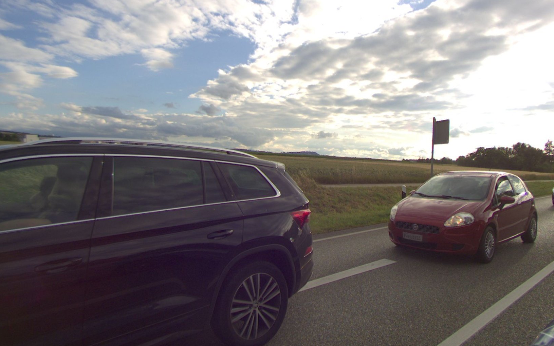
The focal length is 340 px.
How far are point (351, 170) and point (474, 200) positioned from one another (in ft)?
61.5

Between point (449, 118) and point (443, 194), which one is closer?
point (443, 194)

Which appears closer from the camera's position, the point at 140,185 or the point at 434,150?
the point at 140,185

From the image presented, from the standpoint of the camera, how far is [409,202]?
6.10m

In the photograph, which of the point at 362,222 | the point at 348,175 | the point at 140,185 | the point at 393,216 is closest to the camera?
the point at 140,185

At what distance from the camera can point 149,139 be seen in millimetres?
2589

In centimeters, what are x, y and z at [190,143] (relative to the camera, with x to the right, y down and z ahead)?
(-72, -24, 279)

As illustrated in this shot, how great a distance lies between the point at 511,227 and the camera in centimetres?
600

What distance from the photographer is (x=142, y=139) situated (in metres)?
2.56

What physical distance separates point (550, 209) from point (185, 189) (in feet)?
48.7

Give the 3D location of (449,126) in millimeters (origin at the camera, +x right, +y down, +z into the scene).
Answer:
(7373, -1926, 14288)

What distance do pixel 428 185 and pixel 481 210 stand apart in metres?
1.62

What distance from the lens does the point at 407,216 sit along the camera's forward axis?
18.9 ft

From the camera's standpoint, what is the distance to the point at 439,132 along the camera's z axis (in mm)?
14888

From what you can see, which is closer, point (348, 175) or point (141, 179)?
point (141, 179)

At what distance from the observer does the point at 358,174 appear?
73.6 feet

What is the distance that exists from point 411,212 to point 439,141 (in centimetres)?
1057

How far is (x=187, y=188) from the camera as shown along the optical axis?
2864 millimetres

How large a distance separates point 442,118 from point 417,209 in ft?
34.1

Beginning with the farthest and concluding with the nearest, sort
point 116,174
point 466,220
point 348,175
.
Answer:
point 348,175, point 466,220, point 116,174

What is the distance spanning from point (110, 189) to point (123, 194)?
90mm

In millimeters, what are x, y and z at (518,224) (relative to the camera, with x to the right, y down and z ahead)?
(4590, 944, 6380)

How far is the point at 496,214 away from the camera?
5.52 m
